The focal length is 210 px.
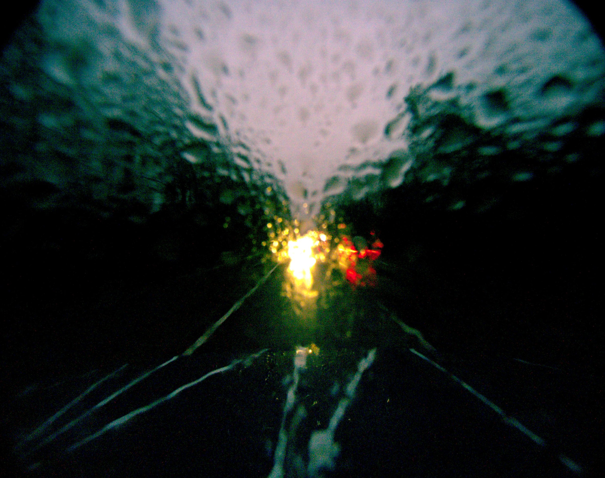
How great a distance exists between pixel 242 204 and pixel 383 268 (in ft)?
109

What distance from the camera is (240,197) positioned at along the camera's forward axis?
39761 millimetres

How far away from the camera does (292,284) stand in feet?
26.2

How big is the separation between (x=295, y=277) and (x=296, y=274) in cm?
60

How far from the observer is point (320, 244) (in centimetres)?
4313

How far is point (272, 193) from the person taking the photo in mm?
65877

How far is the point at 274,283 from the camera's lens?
26.9ft

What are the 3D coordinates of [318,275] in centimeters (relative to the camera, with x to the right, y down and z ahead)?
(69, 157, 981)

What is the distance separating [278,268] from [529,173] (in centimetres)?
1916

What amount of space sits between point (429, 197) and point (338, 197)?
45.9 m

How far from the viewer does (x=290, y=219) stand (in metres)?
74.4

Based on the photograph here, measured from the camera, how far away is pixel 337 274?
33.2ft

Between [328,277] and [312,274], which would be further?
[312,274]

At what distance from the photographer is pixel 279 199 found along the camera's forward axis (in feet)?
186

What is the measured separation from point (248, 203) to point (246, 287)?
31.2m

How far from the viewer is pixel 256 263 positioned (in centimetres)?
1574

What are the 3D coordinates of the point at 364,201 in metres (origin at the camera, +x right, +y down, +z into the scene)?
(16.17, -10.52, 56.32)

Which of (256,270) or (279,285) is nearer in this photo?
(279,285)

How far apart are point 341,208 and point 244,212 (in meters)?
39.0

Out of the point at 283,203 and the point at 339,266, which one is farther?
the point at 283,203

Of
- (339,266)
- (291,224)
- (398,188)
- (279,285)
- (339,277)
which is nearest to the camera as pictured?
(279,285)

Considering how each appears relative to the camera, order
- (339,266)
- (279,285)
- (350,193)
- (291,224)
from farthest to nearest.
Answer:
(291,224) > (350,193) > (339,266) > (279,285)

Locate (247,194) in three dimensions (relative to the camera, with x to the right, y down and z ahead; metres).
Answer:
(-10.40, -8.80, 39.49)
